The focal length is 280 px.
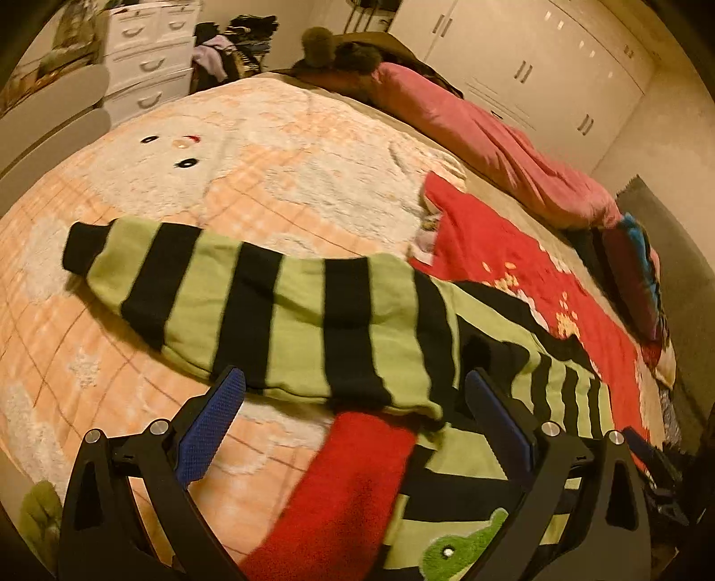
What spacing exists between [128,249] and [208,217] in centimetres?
10.6

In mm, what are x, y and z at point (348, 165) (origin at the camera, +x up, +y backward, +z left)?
(217, -425, 11)

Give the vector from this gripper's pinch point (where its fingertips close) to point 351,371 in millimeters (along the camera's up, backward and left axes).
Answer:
(-26, -82, 3)

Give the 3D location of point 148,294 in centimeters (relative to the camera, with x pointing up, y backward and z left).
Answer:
(0.0, -17.6, 16.7)

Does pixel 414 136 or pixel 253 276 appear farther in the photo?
pixel 414 136

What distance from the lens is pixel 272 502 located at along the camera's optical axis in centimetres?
14.1

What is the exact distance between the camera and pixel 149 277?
18.2 cm

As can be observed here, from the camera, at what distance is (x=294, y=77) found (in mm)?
731

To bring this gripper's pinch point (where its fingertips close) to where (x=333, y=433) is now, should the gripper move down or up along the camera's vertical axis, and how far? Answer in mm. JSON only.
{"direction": "down", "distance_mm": 61}

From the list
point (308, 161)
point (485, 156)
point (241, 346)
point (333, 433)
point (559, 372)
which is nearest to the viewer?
point (333, 433)

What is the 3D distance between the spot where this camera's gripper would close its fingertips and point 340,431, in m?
0.074

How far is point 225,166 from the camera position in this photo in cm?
31.9

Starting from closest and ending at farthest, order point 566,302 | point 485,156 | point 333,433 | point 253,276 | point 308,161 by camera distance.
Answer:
point 333,433
point 253,276
point 308,161
point 566,302
point 485,156

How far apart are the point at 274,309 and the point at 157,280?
0.107 metres

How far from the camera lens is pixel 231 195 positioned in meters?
0.293

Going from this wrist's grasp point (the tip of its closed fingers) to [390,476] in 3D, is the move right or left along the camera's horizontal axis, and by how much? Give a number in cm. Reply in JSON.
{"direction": "right", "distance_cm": 2.5}

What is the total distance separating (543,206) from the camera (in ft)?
2.192

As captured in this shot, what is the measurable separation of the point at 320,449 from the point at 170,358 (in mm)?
127

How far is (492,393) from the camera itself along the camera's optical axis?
3.39 inches

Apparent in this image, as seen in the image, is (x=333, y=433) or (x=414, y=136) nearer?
(x=333, y=433)

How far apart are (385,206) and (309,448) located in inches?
12.79

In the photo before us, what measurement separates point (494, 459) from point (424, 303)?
0.169m

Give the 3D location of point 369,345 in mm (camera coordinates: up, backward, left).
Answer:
(-44, -235, -12)

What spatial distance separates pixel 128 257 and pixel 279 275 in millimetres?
142

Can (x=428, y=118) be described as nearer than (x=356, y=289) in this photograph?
No

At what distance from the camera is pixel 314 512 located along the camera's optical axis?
132 millimetres

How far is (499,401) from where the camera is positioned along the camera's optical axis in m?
0.081
